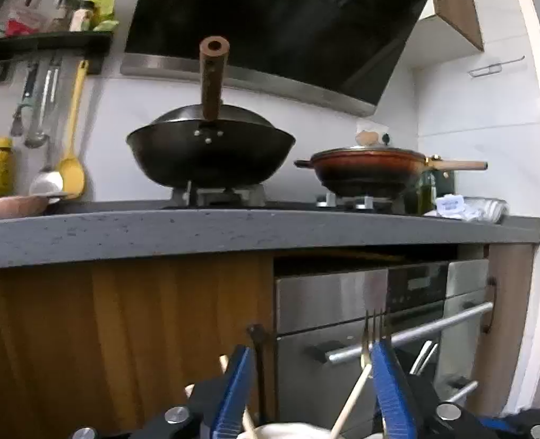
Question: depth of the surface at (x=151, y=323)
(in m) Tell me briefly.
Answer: The distance from the camera to the surface at (x=151, y=323) is 0.328 m.

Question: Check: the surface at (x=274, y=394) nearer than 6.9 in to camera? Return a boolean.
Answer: false

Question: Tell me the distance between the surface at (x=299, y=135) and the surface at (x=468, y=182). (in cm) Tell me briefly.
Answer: The straight-line distance between the surface at (x=299, y=135) and the surface at (x=468, y=182) is 70.4 cm.

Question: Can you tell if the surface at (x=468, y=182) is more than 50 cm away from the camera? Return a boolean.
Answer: true

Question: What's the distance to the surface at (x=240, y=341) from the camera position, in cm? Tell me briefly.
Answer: The surface at (x=240, y=341) sits 37.7 cm from the camera.

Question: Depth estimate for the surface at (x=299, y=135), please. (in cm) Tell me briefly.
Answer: The distance from the camera to the surface at (x=299, y=135) is 109.2 cm.

